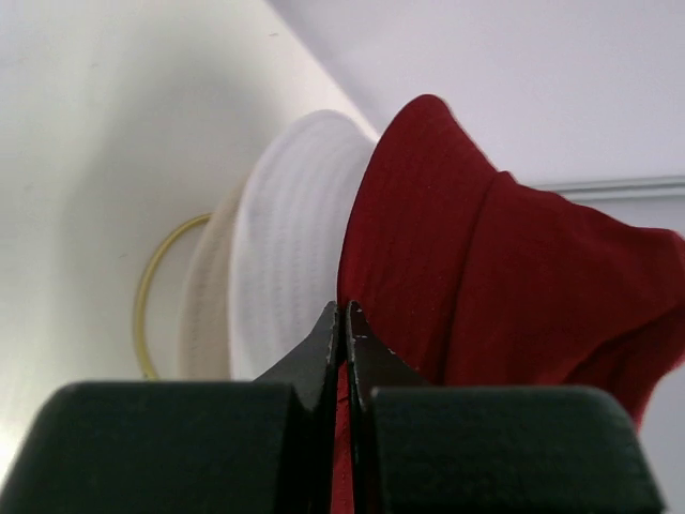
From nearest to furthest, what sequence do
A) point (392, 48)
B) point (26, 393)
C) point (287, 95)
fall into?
point (26, 393) → point (287, 95) → point (392, 48)

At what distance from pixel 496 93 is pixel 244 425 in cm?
53.7

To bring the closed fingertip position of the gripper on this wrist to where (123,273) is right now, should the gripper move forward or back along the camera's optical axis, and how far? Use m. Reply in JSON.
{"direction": "forward", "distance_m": 0.086}

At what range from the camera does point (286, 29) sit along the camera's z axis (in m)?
0.370

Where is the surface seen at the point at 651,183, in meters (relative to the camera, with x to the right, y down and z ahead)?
(0.536, -0.122, 0.707)

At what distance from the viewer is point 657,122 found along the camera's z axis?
51.6 cm

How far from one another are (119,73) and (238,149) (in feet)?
0.318

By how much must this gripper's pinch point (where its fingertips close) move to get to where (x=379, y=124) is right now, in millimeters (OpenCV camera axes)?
(56, -197, 424)

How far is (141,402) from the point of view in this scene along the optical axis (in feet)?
0.111

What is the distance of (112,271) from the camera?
229 mm

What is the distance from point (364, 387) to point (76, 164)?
206mm

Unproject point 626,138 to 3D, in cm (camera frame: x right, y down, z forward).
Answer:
(39.4, -16.0, 56.6)

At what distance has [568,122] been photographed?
539 mm

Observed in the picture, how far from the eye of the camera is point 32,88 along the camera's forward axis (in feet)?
0.638

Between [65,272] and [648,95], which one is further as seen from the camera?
[648,95]

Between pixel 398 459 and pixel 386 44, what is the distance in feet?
1.503

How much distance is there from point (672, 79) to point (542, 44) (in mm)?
158

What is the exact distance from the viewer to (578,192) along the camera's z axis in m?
0.763

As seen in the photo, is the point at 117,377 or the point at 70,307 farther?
the point at 117,377

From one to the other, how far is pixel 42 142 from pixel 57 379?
114mm

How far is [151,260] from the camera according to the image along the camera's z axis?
0.251 m

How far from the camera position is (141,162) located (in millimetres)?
244

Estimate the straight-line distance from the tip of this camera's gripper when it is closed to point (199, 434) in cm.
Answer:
11.8

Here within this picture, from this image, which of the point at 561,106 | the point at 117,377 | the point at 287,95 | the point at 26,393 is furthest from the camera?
the point at 561,106

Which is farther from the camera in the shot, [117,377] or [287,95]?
[287,95]

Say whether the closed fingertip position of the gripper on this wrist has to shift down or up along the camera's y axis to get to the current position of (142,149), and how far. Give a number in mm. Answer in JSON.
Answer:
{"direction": "up", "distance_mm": 80}

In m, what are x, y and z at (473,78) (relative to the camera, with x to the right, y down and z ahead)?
(0.150, -0.198, 0.466)
